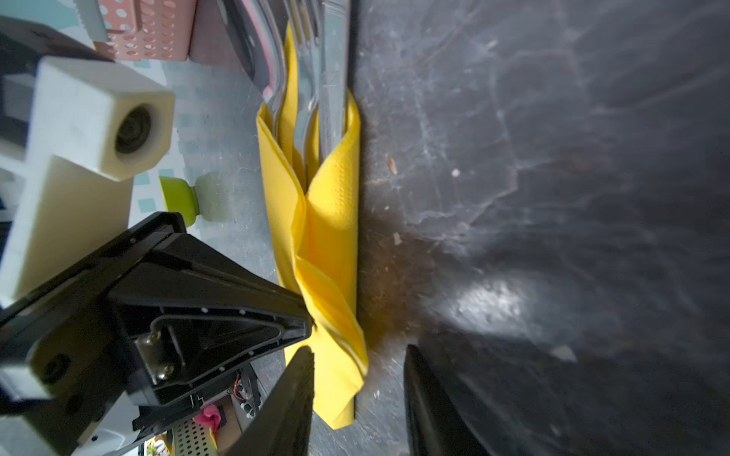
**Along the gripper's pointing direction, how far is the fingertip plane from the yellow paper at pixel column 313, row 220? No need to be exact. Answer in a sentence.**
Along where the gripper points, the separation between its tips and the yellow paper is 3 centimetres.

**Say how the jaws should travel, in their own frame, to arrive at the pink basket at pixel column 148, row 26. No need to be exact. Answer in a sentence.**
You'd move 20 centimetres to the left, 13 centimetres up and 23 centimetres forward.

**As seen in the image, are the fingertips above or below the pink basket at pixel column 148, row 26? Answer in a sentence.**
In the image, the fingertips are below the pink basket at pixel column 148, row 26.

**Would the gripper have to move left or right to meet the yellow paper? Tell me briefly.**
The yellow paper lies to the gripper's left.

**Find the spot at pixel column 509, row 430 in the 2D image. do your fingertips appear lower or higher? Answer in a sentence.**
In the 2D image, the fingertips appear higher than the spot at pixel column 509, row 430.

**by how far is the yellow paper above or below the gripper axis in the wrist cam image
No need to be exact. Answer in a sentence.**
The vertical component of the yellow paper's offset from the gripper axis, in the wrist image, is 4 centimetres up.

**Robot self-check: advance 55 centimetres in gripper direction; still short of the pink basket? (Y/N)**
N

